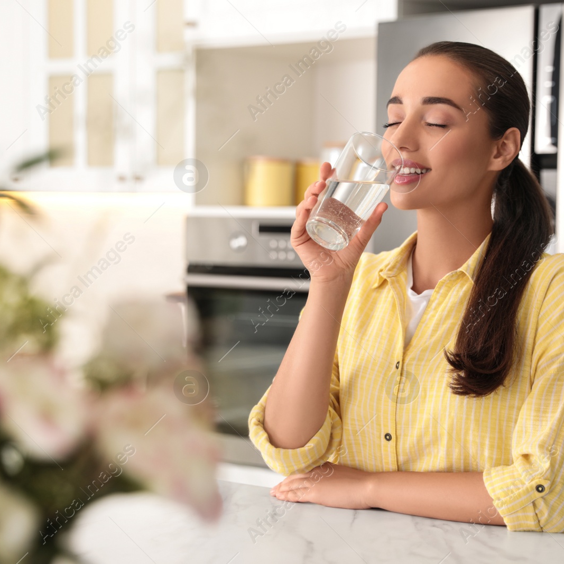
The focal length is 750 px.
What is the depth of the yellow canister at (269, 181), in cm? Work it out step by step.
Edges: (244, 181), (294, 181)
Actual size ≈ 16.8 cm
Size in the image = 294 − 244 = 50 px
Depth = focal length × actual size ÷ size in the image = 750 × 16.8 ÷ 50 = 252.0 cm
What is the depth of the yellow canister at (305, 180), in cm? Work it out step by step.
Edges: (301, 159), (298, 204)
Actual size ≈ 15.3 cm
Size in the image = √((301 − 298)² + (204 − 159)²) = 45 px
Depth = focal length × actual size ÷ size in the image = 750 × 15.3 ÷ 45 = 255.0 cm
